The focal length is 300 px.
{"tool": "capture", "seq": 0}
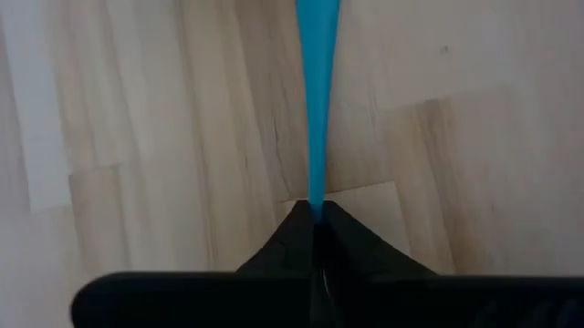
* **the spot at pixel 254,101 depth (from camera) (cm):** 10.9
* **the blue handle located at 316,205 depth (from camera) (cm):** 10.0
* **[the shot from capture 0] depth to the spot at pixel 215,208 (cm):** 11.0
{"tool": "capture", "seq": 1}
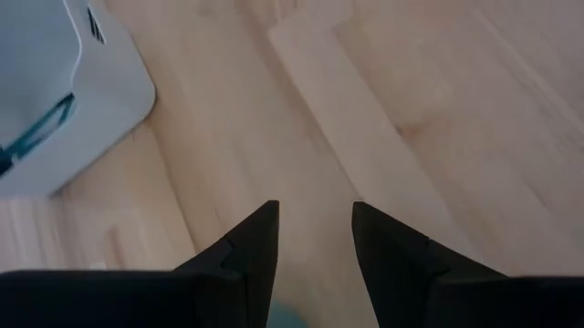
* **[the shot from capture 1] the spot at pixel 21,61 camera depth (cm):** 30.1
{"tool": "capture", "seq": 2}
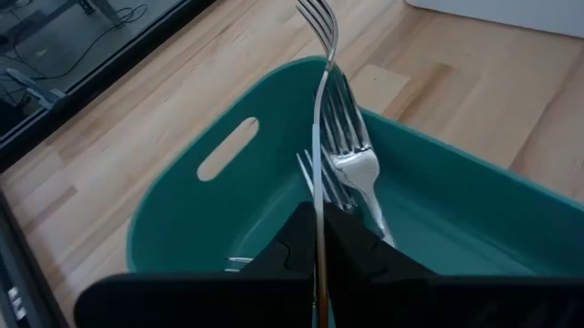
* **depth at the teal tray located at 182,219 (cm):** 15.4
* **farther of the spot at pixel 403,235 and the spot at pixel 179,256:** spot at pixel 403,235
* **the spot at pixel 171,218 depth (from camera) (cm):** 14.7
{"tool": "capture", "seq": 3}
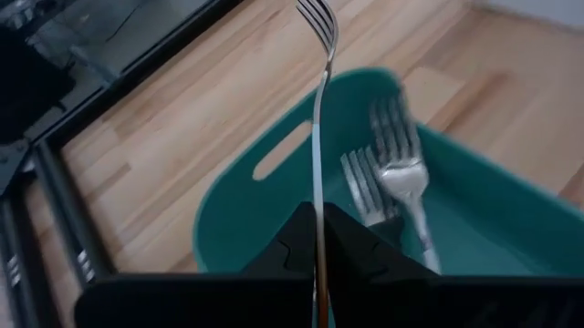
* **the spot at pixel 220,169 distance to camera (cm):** 25.7
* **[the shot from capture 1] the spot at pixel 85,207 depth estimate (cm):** 28.7
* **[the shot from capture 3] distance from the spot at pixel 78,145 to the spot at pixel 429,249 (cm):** 35.3
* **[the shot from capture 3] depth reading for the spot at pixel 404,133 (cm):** 17.3
